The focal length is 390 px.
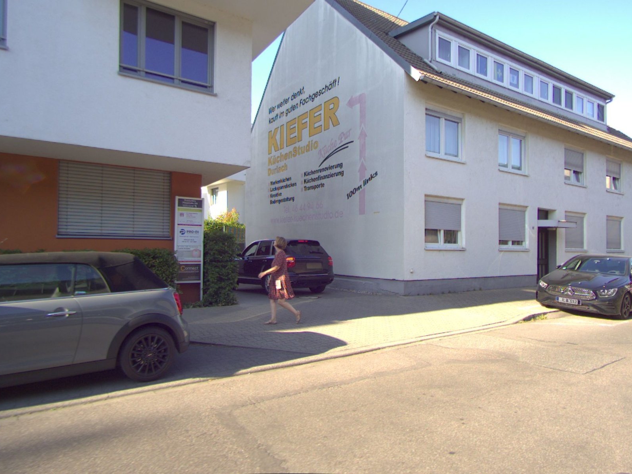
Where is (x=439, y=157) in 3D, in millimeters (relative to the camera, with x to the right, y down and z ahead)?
(3865, -2402, 12542)

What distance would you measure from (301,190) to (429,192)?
551 centimetres

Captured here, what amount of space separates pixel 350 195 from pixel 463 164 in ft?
12.6

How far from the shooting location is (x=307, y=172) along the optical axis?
15721 mm

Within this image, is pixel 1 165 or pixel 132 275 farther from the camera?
pixel 1 165

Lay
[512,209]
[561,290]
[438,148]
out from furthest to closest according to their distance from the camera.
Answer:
[512,209]
[438,148]
[561,290]

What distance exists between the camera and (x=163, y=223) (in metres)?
9.15

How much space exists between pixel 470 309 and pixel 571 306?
2996 millimetres

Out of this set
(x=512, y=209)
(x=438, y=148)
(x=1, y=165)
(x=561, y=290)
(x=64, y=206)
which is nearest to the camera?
(x=1, y=165)

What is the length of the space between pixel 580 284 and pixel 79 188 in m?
11.6

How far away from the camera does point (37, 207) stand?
7.65 metres

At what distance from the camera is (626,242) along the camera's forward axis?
2078 centimetres

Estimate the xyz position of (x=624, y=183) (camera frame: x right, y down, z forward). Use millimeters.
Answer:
(15658, -2591, 20725)

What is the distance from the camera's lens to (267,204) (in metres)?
18.6

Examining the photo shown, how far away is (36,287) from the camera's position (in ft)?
12.5

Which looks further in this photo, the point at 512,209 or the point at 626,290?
the point at 512,209

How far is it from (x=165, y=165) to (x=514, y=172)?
41.0ft

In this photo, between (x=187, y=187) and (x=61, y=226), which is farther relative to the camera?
(x=187, y=187)

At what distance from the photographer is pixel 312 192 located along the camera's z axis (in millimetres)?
15427

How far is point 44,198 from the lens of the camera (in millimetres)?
7671

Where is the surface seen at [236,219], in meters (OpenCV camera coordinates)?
(-5.76, -1.20, 27.92)

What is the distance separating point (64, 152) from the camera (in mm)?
8007

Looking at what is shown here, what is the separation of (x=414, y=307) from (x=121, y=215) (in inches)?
277
